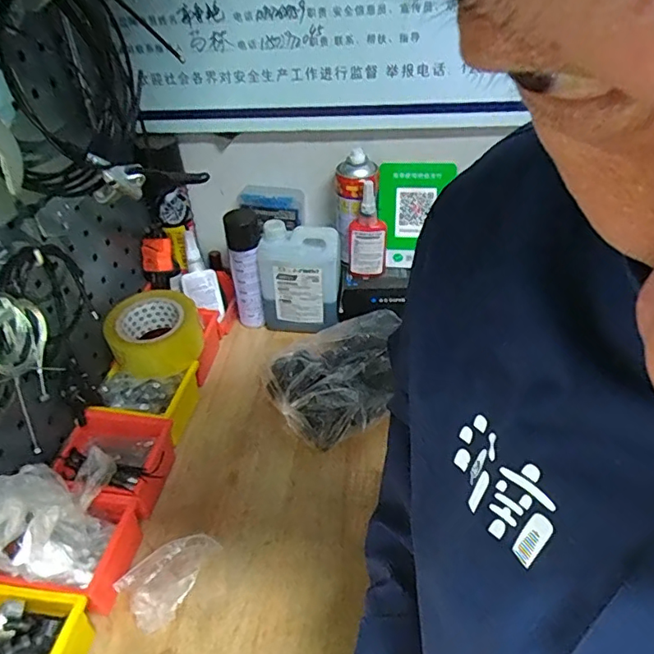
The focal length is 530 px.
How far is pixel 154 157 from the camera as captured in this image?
738 mm

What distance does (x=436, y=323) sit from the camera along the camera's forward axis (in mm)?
288

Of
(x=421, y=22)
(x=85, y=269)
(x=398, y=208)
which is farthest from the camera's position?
(x=398, y=208)

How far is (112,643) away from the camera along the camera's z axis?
0.521m

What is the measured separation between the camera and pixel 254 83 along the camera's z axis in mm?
709

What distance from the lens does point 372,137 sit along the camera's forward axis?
735mm

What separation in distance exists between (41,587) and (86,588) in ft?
0.132

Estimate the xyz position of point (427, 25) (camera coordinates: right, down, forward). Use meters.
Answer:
(0.122, -0.366, 0.639)

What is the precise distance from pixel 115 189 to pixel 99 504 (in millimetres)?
348

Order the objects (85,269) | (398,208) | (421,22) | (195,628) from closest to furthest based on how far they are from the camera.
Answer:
(195,628) → (421,22) → (85,269) → (398,208)

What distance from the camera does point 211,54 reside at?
688 millimetres

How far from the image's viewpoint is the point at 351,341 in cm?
75.0

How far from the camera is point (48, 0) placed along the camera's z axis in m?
0.480

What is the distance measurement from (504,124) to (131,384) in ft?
1.981

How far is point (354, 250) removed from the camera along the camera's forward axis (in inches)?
31.05

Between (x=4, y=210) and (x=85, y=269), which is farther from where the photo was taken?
(x=85, y=269)

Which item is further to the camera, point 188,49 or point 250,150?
point 250,150

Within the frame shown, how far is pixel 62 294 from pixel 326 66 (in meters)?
0.445

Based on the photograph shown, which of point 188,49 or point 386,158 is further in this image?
point 386,158

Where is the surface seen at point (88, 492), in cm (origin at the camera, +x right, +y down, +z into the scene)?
(-24.6, 17.1, 54.3)

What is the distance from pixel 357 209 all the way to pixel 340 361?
0.223 metres

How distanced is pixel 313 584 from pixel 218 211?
591 mm

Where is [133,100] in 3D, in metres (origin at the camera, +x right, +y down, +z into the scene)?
(-0.228, -0.266, 0.620)
